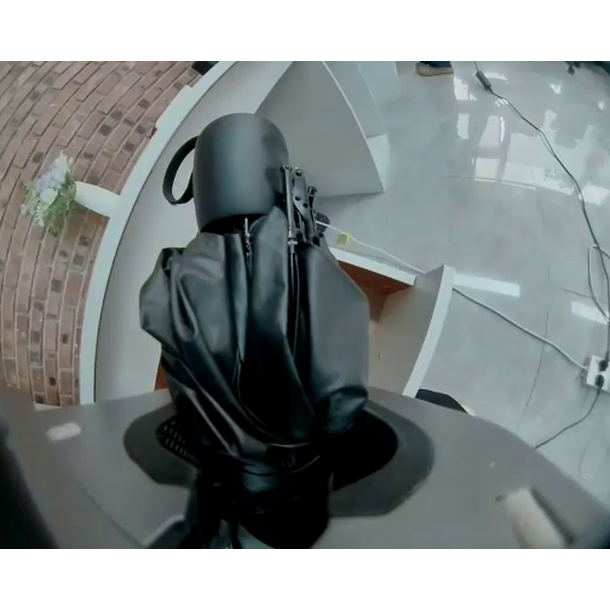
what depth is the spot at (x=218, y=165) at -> About 2.9 inches.
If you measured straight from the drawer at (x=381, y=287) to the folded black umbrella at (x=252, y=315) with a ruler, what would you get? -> Close to 9.8 inches.
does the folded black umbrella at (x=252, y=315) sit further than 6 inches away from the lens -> no
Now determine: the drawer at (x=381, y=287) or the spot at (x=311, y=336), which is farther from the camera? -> I think the drawer at (x=381, y=287).
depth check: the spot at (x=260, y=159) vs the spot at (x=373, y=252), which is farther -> That's the spot at (x=373, y=252).
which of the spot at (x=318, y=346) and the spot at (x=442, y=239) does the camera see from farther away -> The farther one is the spot at (x=442, y=239).
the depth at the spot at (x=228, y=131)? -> The spot at (x=228, y=131) sits about 2.8 inches away.
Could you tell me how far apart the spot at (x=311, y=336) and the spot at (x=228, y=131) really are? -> Close to 4.5 inches.
